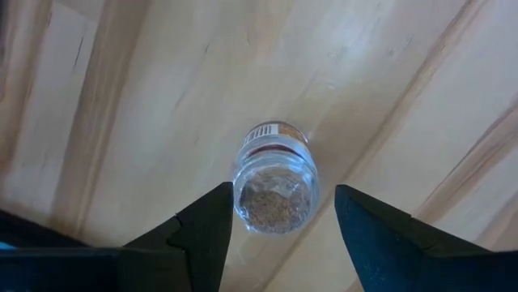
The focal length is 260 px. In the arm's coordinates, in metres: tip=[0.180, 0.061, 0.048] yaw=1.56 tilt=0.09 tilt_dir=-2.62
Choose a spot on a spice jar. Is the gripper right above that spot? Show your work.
Spice jar: pixel (276, 175)
Going straight down, the gripper lands at: (285, 194)
Gap right in the image ≈ -0.004 m
Gap up in the image ≈ 0.011 m
Image right, in the arm's axes = (cos(yaw), sin(yaw)) = (cos(1.56), sin(1.56)) = (0.011, 1.000)
Image up, in the arm's axes = (-sin(yaw), cos(yaw)) = (-1.000, 0.011)
Move = gap right * image right + gap up * image up = -0.004 * (0.011, 1.000) + 0.011 * (-1.000, 0.011) = (-0.011, -0.004) m
Target = tip + move = (0.180, 0.061) + (-0.011, -0.004) = (0.169, 0.057) m
Length of the move = sqrt((-0.011)^2 + (-0.004)^2) = 0.012 m
Lined up (within 0.02 m)? 0.012 < 0.02, so yes
